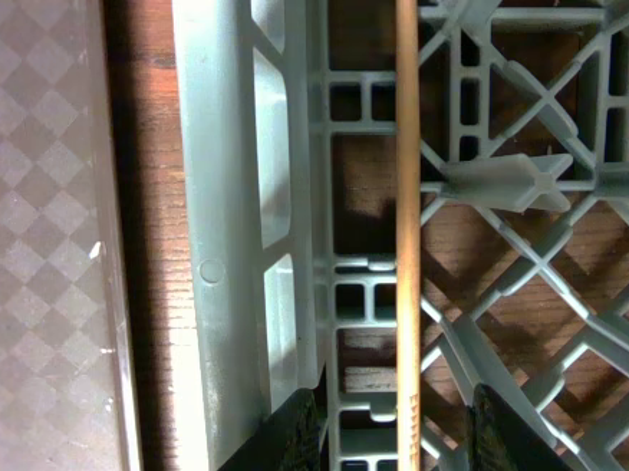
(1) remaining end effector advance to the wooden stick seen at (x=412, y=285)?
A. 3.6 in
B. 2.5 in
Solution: B
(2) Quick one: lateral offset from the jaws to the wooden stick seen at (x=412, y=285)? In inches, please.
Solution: right: 0.4 in
